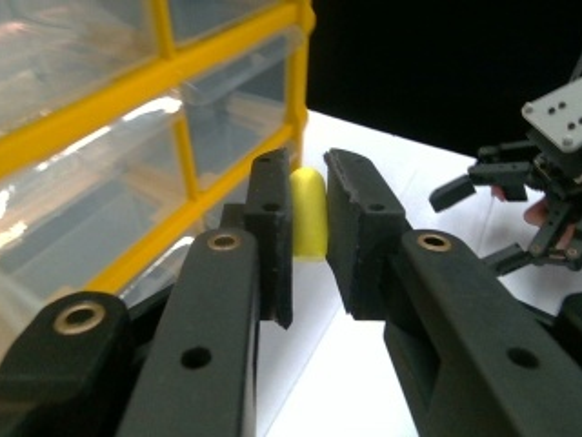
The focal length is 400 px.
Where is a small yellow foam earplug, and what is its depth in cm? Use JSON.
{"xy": [308, 186], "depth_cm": 11.0}
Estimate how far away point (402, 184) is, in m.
0.47
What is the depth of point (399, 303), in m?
0.08
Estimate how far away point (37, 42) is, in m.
0.15
